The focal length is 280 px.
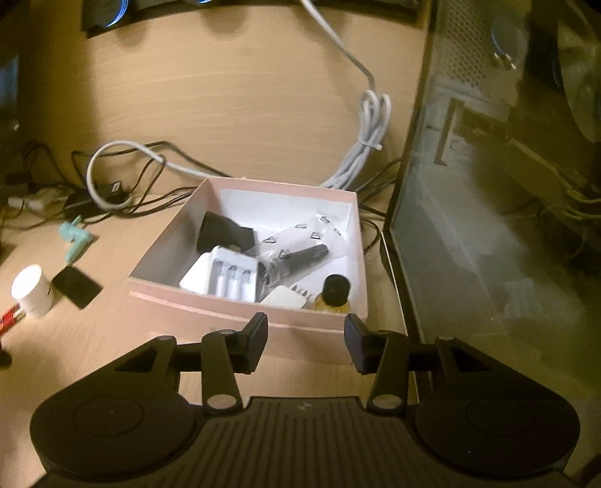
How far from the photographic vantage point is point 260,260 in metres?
0.29

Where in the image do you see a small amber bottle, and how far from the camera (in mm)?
(334, 295), 200 mm

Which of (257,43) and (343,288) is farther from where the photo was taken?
(257,43)

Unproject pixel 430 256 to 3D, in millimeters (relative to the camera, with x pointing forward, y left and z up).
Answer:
(230, -111, -2)

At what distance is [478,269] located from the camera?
0.526 ft

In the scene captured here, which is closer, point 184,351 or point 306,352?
point 184,351

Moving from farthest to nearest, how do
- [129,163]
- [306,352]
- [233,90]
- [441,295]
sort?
1. [129,163]
2. [233,90]
3. [306,352]
4. [441,295]

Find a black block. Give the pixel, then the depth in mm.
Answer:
(222, 233), 303 mm

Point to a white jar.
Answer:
(31, 291)

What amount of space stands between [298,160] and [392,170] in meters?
0.13

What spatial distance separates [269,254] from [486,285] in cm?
21.1

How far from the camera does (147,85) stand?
308mm

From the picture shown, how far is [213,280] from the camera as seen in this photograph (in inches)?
9.89

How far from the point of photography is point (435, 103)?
228mm

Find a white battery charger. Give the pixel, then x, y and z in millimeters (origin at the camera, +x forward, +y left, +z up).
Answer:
[222,277], at (259, 78, -22)

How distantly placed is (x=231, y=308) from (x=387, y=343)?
0.14 metres

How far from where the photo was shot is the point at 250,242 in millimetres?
337

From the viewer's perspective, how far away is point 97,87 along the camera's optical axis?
29.8 cm

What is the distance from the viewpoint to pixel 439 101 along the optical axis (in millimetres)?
220

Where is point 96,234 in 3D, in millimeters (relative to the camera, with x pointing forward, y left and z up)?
(337, 312, 30)

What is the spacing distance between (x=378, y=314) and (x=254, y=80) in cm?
32.4

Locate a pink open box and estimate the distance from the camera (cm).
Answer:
(210,303), 19.9 cm
